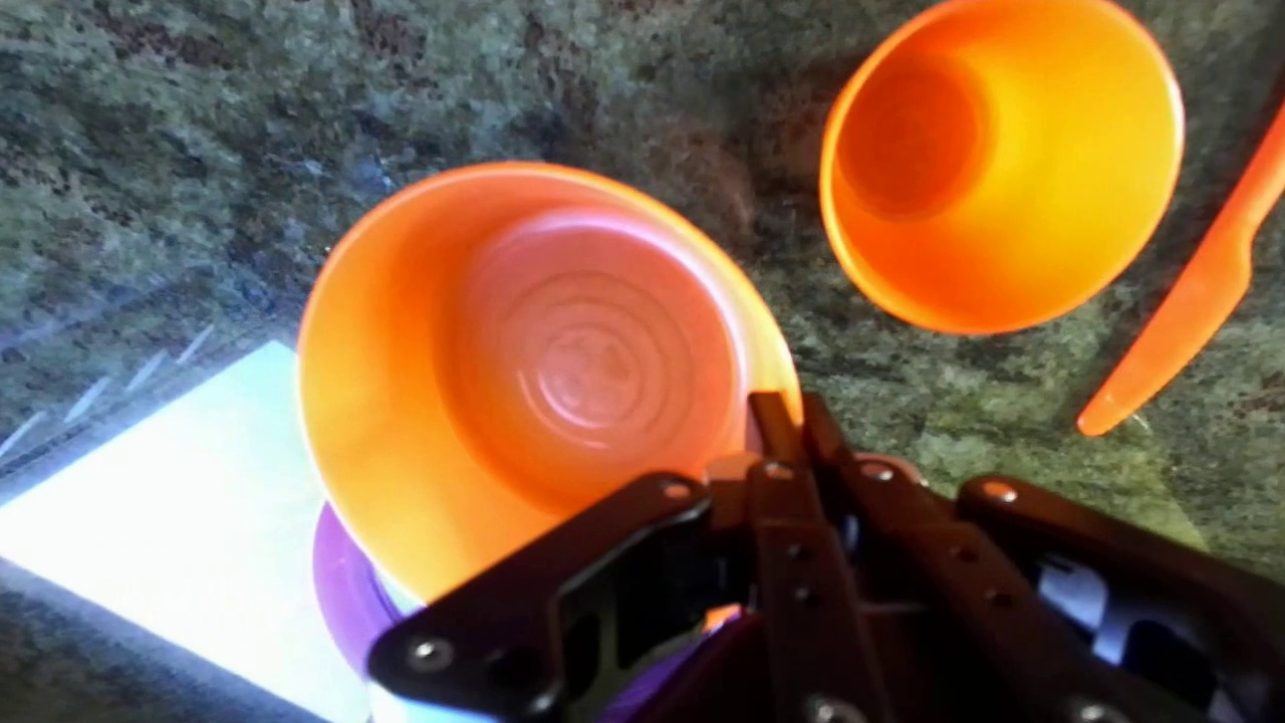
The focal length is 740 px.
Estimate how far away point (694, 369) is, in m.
0.193
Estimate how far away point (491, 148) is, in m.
0.256
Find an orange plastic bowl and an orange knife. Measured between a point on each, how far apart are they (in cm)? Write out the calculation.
Orange plastic bowl: pixel (1001, 152), depth ~ 23.3 cm
Orange knife: pixel (1211, 287), depth ~ 24.7 cm
Difference in the image plane ~ 8.7 cm
Depth difference = 24.7 - 23.3 = 1.4 cm
Straight-line distance = sqrt(difference in the image plane**2 + depth difference**2) = sqrt(8.7**2 + 1.4**2) = 8.8 cm
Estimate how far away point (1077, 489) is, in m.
0.284
